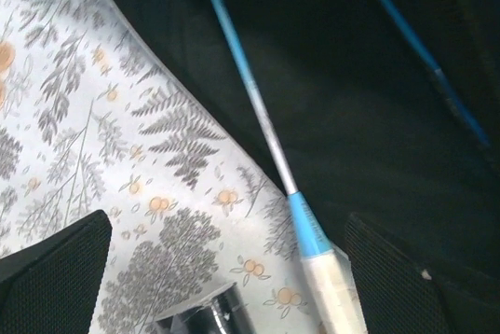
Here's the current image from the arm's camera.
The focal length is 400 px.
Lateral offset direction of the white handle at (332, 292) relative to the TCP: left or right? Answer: The answer is right.
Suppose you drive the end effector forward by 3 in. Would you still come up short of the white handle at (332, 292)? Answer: no
